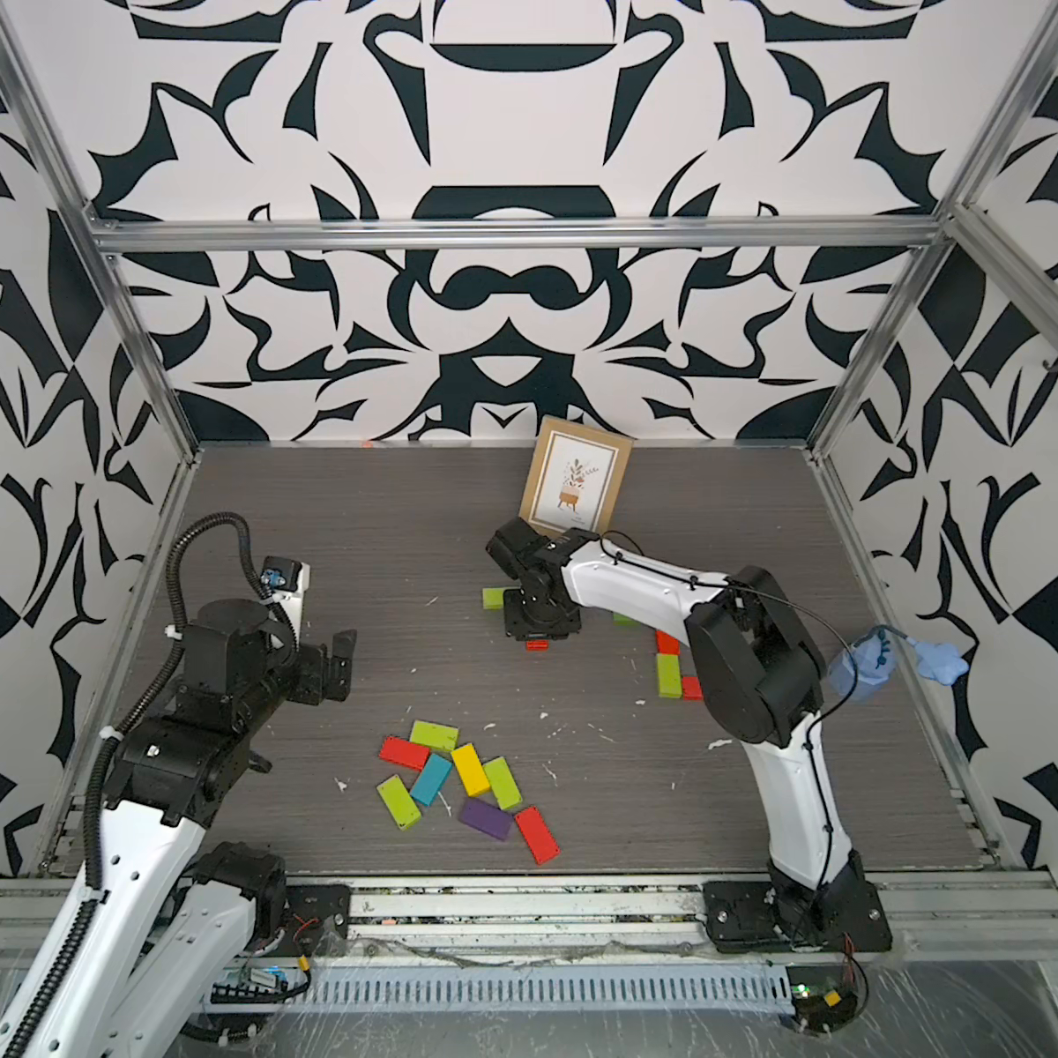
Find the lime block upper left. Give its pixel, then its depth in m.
(446, 737), 0.880 m
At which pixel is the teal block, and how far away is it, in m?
(434, 774), 0.853 m
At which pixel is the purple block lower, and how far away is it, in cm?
(476, 814), 83.1 cm
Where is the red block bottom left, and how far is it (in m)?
(540, 840), 0.808 m
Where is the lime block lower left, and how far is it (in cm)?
(396, 794), 83.6 cm
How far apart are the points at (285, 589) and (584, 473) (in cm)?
55.7
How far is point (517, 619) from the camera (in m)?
0.896
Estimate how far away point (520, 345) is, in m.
1.114
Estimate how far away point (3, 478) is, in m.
0.799
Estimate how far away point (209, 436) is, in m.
1.270
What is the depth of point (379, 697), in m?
0.924
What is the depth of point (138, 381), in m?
1.118
